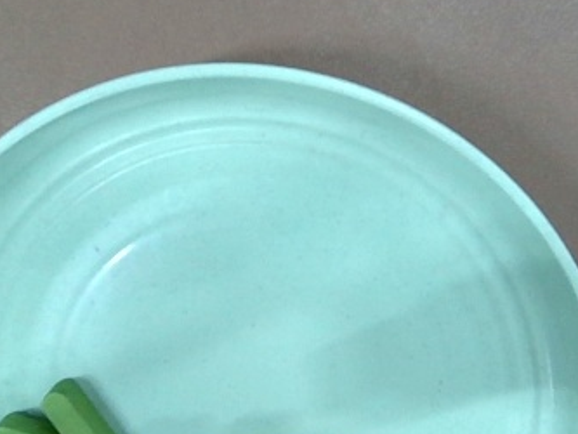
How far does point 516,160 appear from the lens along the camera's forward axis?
0.608ft

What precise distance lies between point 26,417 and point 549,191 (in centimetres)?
16.7

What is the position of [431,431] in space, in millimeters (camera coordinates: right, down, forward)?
(42, 63, 194)

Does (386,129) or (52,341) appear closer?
(386,129)

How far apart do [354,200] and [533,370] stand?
0.069 metres

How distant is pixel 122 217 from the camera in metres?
0.191

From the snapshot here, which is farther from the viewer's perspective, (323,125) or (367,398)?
(367,398)

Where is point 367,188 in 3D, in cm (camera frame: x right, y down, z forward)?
(2.1, -0.8, 18.2)

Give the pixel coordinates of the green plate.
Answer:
(455, 263)

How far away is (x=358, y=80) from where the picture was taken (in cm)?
18.5

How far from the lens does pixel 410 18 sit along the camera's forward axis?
181 millimetres

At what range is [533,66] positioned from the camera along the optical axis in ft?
0.591

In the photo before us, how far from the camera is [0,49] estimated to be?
7.56 inches

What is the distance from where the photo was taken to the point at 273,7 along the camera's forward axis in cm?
18.3

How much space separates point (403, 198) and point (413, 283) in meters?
0.025

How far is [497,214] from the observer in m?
0.168

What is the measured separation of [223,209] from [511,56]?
3.51 inches
